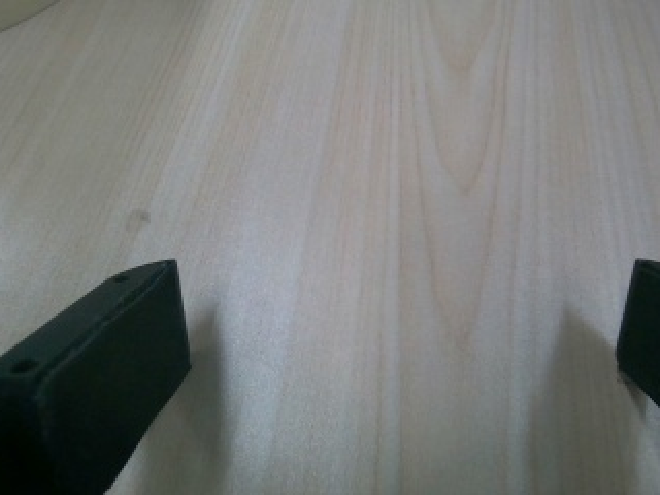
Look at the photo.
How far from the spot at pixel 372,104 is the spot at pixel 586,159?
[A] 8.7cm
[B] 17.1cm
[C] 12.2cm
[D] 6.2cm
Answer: D
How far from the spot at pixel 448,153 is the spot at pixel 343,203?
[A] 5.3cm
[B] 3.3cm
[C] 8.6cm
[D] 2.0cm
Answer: B
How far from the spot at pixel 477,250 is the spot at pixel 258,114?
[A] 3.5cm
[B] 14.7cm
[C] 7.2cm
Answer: C
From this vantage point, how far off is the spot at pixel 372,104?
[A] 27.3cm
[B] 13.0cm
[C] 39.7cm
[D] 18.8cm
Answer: B
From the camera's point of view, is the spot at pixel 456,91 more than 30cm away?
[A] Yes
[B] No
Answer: B
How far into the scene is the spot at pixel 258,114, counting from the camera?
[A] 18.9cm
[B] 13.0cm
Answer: B
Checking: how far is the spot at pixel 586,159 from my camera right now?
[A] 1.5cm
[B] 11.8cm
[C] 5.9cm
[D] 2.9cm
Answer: B
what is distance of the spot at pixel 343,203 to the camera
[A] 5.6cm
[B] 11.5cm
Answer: B
